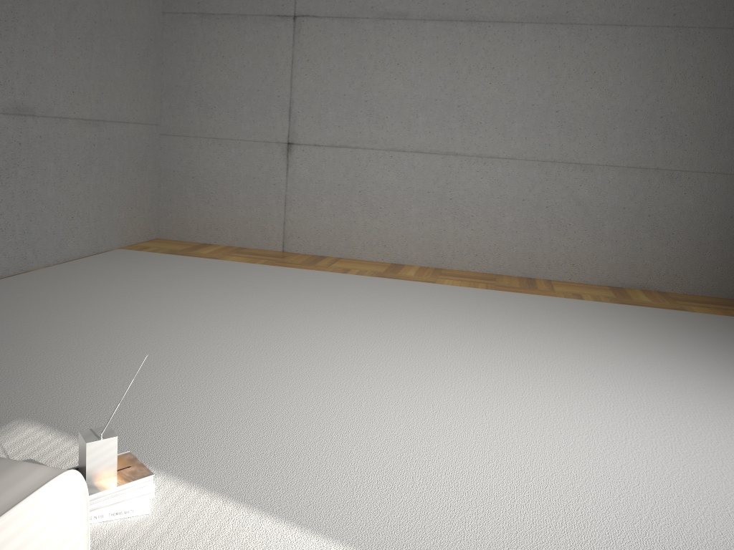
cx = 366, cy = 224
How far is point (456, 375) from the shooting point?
10.7 ft

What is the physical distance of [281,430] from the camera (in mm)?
2520

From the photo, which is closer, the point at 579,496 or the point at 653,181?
the point at 579,496

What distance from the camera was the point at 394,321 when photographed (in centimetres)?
416

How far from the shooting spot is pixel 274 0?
6135 millimetres

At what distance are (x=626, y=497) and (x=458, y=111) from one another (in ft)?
13.8

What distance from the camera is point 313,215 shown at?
20.7 ft

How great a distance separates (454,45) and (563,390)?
3.65 meters

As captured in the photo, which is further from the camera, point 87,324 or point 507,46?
point 507,46

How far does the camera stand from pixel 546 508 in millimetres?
2096

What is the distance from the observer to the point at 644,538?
77.3 inches

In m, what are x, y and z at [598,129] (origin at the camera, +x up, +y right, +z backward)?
(0.85, 2.06, -5.65)

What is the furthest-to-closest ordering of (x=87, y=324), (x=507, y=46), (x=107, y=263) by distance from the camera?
(x=507, y=46), (x=107, y=263), (x=87, y=324)

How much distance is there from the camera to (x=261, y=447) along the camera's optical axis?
93.3 inches

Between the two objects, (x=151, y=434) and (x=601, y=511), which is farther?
(x=151, y=434)

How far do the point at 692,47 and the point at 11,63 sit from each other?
213 inches

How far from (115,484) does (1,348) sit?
1723mm

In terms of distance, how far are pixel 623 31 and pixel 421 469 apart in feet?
15.1

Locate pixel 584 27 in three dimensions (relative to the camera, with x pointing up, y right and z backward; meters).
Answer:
(1.74, 1.92, -5.58)

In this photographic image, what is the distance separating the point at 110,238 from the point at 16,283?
1444mm

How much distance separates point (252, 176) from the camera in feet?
21.0

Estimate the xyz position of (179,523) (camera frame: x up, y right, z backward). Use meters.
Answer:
(-0.89, -0.56, -1.89)

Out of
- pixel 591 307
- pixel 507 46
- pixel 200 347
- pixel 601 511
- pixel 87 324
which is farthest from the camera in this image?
pixel 507 46
